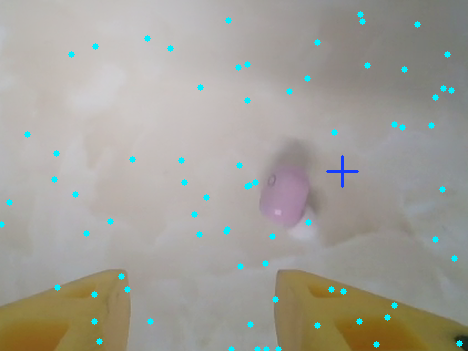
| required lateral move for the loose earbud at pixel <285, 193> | Right |
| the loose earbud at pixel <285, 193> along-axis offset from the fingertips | 2 in |
